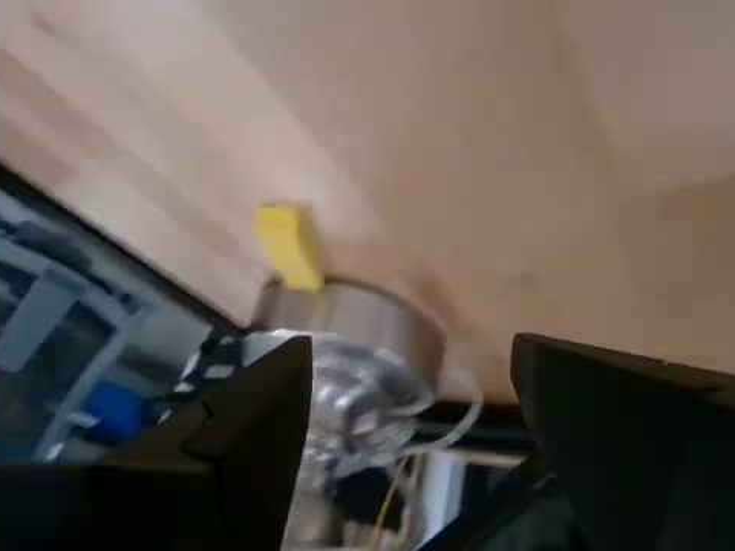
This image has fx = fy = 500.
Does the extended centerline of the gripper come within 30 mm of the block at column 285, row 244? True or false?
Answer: false
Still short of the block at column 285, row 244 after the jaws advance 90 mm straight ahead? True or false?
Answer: true
